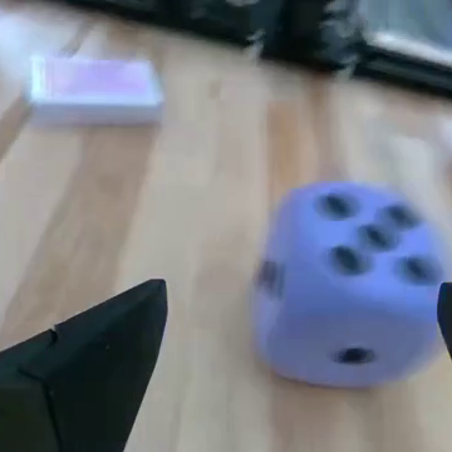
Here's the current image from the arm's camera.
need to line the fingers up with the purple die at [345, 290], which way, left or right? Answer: The answer is right.
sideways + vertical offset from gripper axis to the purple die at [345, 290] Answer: Move the gripper 2.1 centimetres to the right and 2.5 centimetres down.
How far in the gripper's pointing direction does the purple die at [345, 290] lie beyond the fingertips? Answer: Roughly 4.8 centimetres ahead of the tips.
